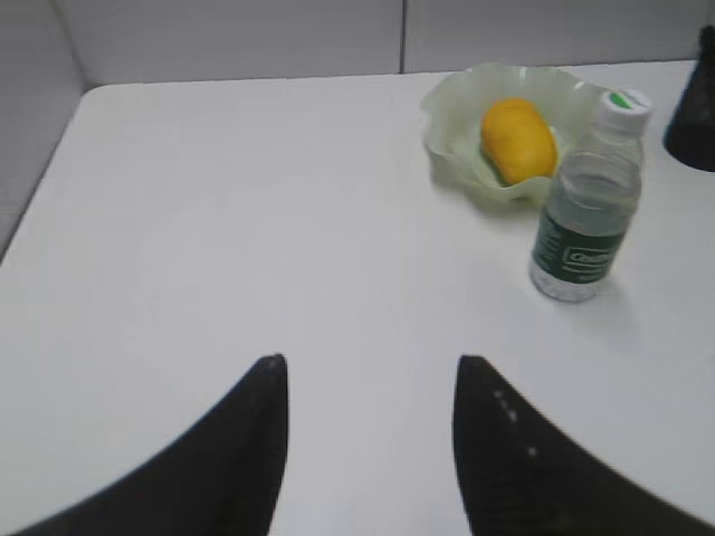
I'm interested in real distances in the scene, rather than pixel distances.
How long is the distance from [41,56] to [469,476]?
639 millimetres

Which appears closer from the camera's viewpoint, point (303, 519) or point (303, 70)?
point (303, 519)

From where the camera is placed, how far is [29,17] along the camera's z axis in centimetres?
56.1

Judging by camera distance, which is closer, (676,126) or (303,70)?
(676,126)

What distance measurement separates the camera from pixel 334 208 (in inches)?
20.97

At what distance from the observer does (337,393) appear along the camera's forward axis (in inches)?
15.54

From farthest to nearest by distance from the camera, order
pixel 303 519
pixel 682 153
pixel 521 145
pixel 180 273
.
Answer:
pixel 682 153, pixel 521 145, pixel 180 273, pixel 303 519

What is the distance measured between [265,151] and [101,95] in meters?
0.238

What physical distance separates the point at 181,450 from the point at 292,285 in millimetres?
386

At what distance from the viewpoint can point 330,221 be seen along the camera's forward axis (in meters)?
0.520

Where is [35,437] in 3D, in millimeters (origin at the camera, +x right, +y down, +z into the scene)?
(-217, 127, 373)

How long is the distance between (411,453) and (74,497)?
8.44 inches

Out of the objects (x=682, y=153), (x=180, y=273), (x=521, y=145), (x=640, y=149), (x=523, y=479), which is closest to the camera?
(x=523, y=479)

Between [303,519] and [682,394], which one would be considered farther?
[682,394]

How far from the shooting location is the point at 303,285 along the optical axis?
0.465 m

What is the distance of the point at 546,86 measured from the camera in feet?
2.007

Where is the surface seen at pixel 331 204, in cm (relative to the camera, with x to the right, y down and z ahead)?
(-2.5, -4.2, 53.7)

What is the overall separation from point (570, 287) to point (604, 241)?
2.11 inches

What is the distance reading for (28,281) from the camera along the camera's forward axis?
46.8cm

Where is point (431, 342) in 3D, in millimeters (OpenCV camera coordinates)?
(58, 73, 426)

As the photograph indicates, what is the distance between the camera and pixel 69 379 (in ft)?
1.325

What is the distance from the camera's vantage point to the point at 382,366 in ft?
1.345

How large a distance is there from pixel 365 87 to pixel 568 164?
35.7 cm
